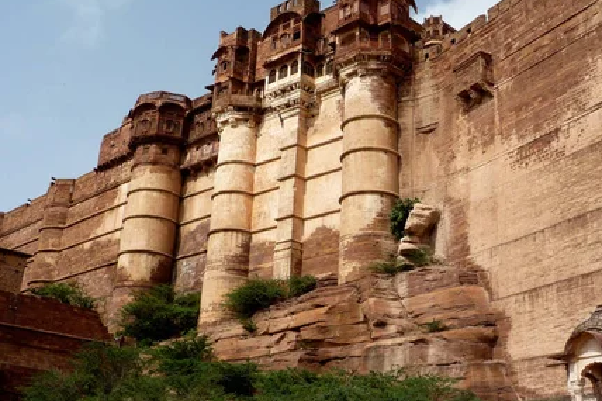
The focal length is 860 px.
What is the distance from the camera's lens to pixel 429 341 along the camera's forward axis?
15412 millimetres

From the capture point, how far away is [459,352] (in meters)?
15.2

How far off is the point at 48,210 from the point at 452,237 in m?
19.3

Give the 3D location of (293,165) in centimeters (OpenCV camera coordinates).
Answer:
(-20, -92, 2242)

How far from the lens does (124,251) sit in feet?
86.4

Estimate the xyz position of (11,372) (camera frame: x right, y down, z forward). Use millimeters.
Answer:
(-6249, 3707, 18676)

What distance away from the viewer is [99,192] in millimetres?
30814

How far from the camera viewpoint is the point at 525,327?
15176 millimetres

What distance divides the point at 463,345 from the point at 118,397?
6120 mm

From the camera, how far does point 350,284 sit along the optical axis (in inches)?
706

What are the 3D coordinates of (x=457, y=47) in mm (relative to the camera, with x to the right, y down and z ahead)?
(3664, -3582, 19992)

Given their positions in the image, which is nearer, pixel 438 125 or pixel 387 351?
pixel 387 351

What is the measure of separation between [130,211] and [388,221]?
10.6 m

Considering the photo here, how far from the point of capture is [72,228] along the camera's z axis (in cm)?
3143

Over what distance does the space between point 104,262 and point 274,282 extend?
404 inches

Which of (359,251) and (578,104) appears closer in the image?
(578,104)

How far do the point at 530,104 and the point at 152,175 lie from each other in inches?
545

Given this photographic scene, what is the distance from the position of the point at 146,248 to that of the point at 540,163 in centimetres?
1370

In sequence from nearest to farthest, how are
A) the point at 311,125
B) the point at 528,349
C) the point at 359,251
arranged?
the point at 528,349, the point at 359,251, the point at 311,125

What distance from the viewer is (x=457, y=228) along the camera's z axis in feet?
58.8

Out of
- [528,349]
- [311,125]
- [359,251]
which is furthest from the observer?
[311,125]

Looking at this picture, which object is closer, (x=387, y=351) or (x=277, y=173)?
(x=387, y=351)

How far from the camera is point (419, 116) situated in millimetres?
20382
